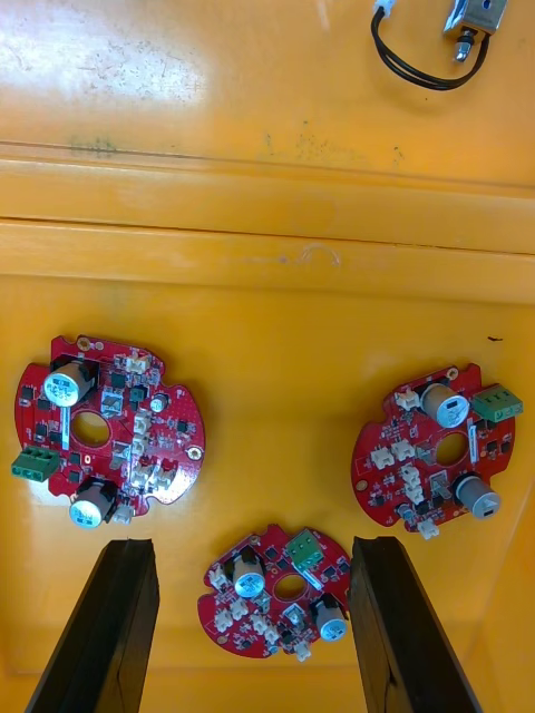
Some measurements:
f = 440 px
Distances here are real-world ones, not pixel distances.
Measure the straight-line distance from the point at (237,390) to the point at (33,673).
=> They're about 23.8 cm apart.
Depth reading at the point at (312,630)?
=> The camera is 25.9 cm from the point at (312,630).
Can you tell how far the point at (196,430) is from the camera?
=> It's roughly 19.9 cm from the lens.
Can you tell if the point at (412,286) is closer to the camera than the point at (130,398)?
=> yes
